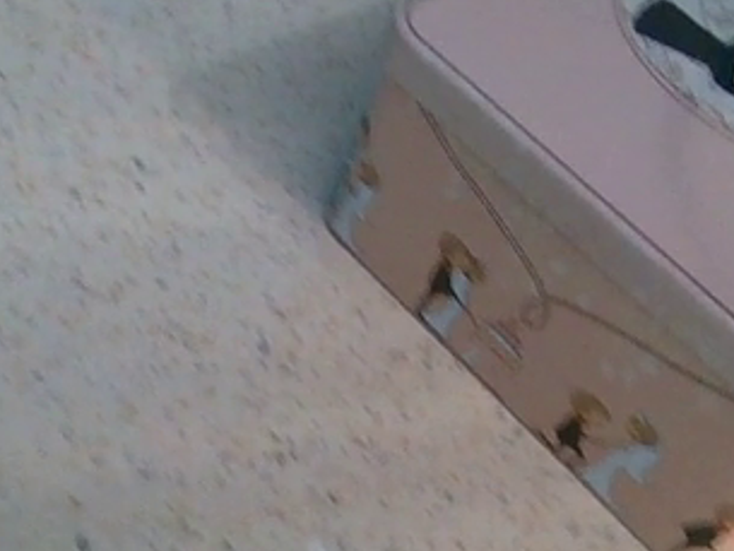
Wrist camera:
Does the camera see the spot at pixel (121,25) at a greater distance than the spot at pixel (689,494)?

Yes

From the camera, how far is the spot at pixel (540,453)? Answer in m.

0.298 m

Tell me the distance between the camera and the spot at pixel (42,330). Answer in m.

0.273 m

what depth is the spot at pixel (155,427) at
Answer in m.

0.264 m

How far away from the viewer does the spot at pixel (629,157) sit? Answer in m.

0.263 m

